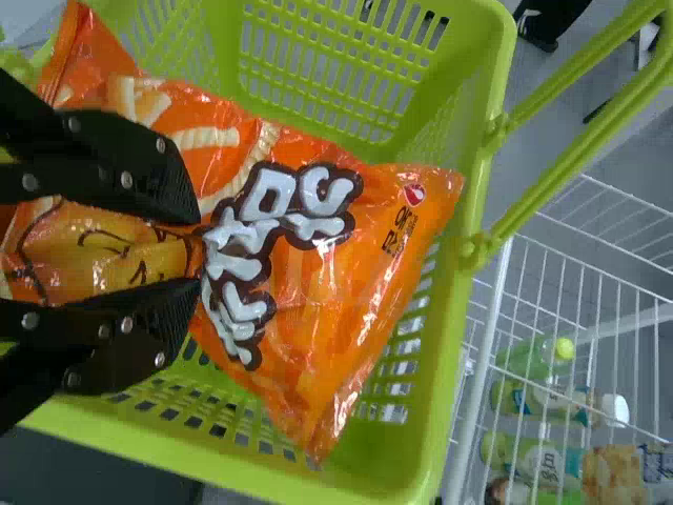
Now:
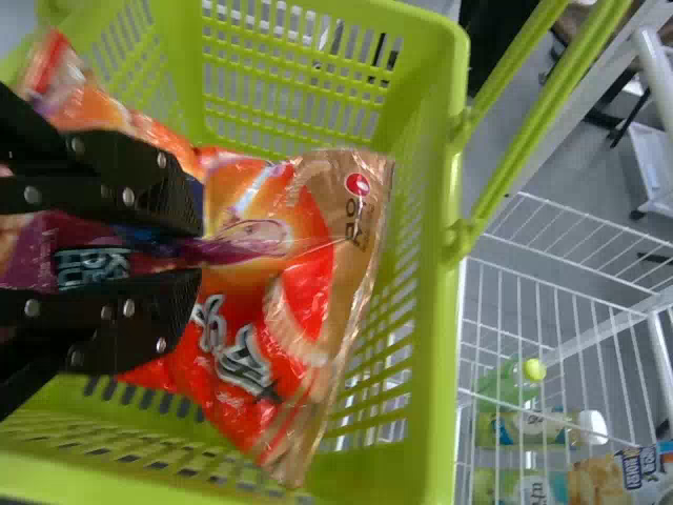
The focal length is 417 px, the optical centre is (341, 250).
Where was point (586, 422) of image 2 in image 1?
[609, 407]
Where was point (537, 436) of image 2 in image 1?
[556, 410]
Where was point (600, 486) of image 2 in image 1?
[618, 474]
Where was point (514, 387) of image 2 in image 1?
[541, 362]
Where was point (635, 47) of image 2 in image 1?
out of view
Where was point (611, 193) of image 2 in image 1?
out of view
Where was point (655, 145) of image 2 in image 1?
out of view
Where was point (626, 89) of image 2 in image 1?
out of view
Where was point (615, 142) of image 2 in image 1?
out of view
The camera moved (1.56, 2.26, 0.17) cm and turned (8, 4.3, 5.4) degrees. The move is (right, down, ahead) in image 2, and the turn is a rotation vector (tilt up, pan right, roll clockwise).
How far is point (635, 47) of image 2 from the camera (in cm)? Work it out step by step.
Match in image 1: out of view, so can't triangulate
Estimated depth ≈ 27.2 cm
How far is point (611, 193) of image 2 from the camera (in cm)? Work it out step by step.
Match in image 1: out of view, so can't triangulate
Estimated depth ≈ 167.1 cm
